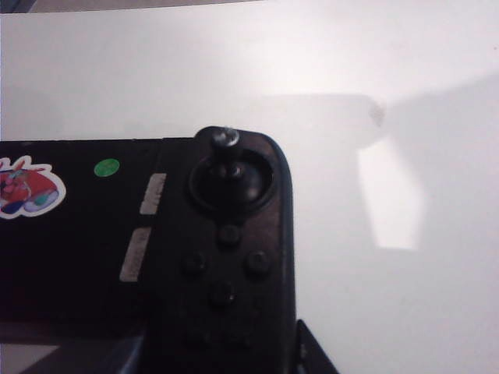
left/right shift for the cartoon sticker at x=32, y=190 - 78 millimeters left
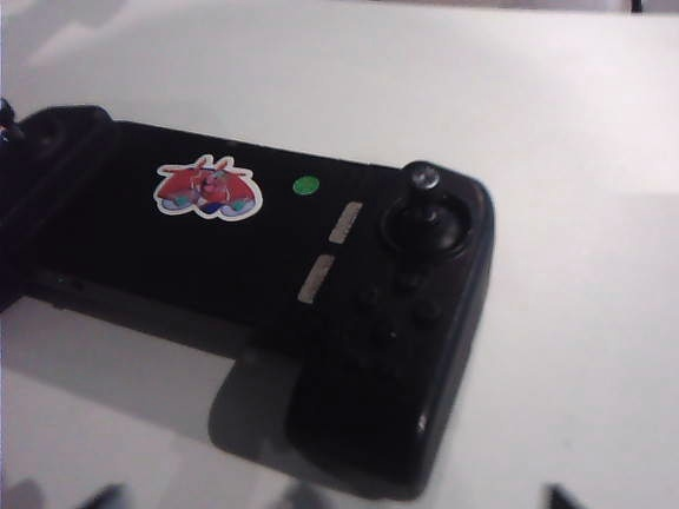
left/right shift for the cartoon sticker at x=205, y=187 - 61 millimeters left
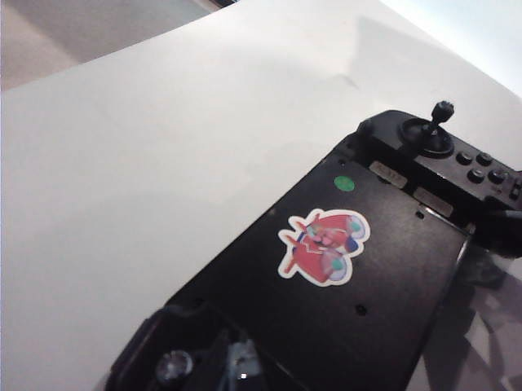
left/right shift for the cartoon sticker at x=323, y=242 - 32 millimeters right
